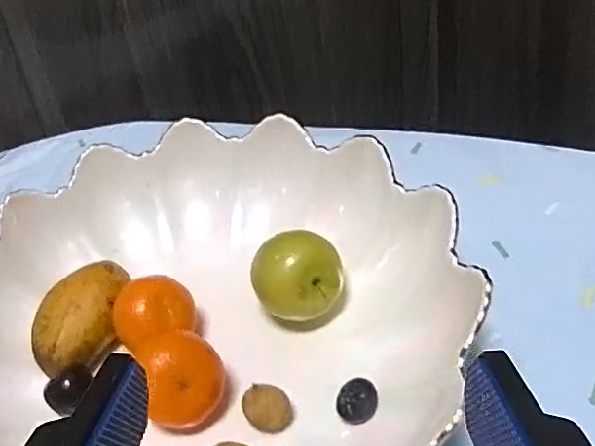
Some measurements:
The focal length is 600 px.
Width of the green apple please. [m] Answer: 0.048
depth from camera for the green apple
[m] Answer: 0.301
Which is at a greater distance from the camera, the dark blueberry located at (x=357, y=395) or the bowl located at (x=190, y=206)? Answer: bowl
